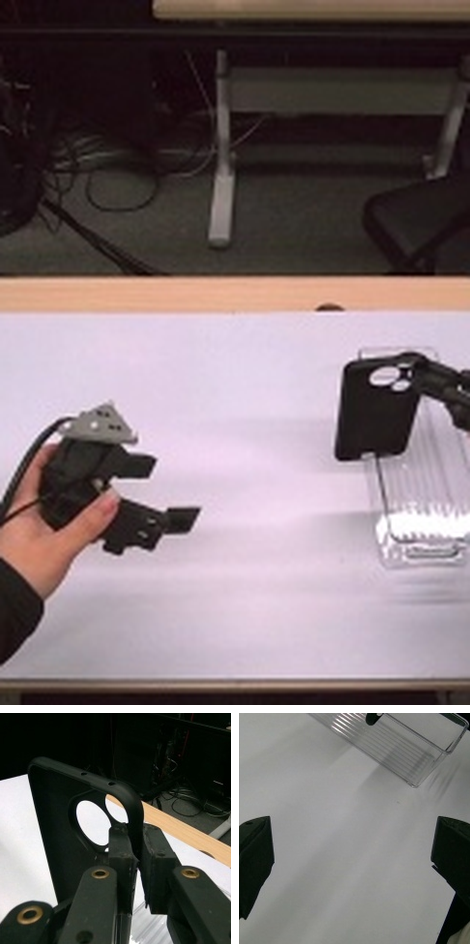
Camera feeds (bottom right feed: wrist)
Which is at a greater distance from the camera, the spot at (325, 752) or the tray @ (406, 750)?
the tray @ (406, 750)
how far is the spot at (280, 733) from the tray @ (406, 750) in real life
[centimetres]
20.8 cm
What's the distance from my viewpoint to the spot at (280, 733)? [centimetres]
30.2 cm
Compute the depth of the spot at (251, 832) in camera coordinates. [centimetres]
8.2 cm
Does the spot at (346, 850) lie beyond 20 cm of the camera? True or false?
true
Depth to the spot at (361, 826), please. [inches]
10.5 in
